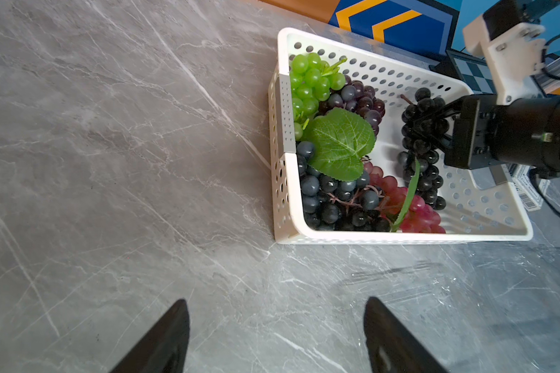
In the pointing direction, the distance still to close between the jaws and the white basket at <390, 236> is 10 centimetres.
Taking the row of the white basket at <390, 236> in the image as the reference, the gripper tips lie below it.
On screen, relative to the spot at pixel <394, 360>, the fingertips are higher.
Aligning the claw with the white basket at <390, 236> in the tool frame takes 9 centimetres to the right and 5 centimetres down.
